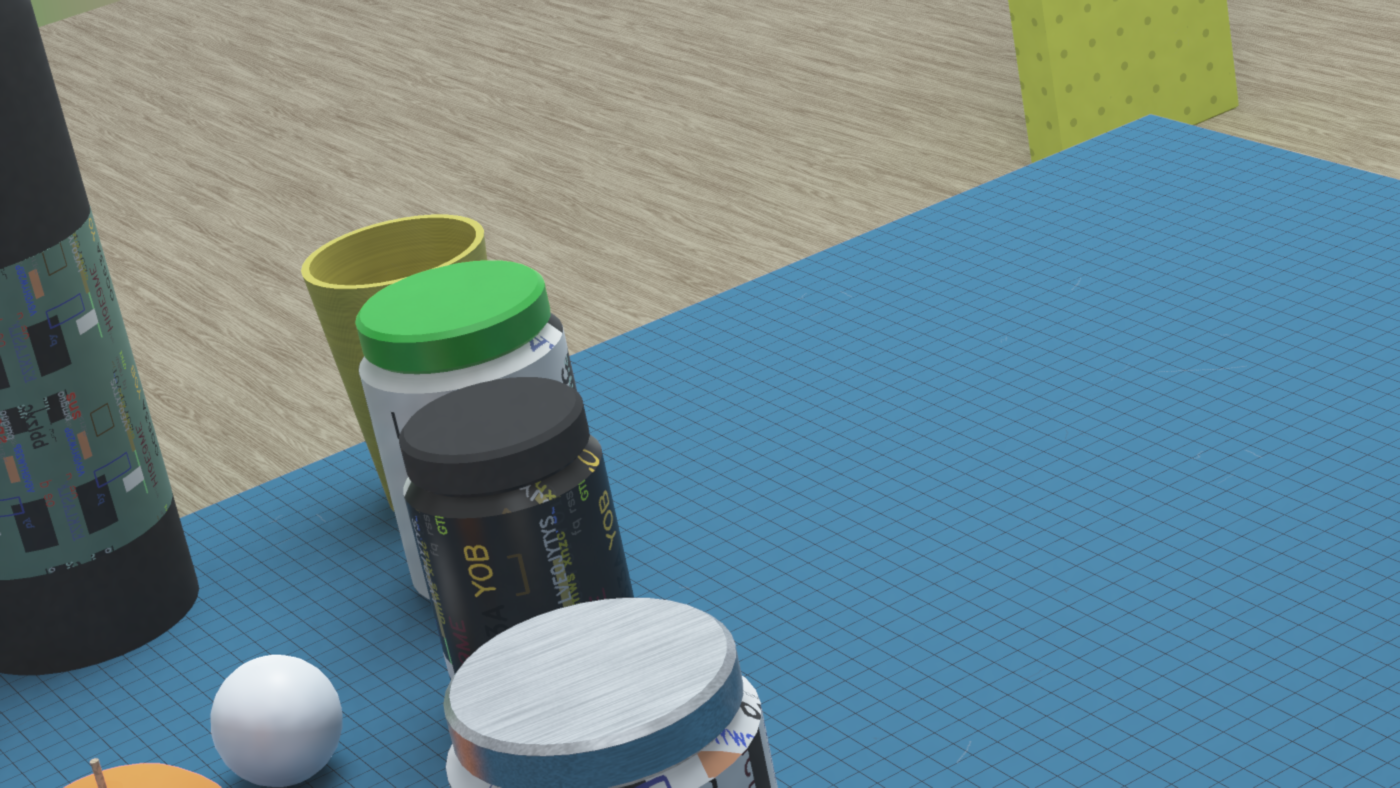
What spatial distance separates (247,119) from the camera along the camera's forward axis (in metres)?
4.74

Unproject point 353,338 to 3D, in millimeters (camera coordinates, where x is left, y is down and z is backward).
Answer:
(130, -21, -1073)

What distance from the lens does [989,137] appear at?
13.129 feet

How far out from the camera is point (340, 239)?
1.11 metres

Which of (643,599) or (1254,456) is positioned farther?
(1254,456)

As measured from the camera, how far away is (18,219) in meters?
0.99

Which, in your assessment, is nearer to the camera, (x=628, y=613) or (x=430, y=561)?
(x=628, y=613)

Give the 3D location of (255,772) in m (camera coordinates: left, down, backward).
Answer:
(0.143, 0.122, -0.923)

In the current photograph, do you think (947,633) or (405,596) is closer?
(947,633)

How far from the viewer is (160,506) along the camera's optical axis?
1057mm

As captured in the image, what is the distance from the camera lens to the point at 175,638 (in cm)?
105.5

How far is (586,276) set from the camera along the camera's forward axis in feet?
12.46

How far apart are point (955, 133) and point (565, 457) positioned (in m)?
3.19

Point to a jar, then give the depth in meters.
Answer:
(509, 509), 0.897 meters

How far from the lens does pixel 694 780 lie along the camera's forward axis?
0.71 metres

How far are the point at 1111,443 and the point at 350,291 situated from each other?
0.941 feet

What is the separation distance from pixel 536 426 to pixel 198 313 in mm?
3108

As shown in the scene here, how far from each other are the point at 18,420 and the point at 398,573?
15.3 centimetres
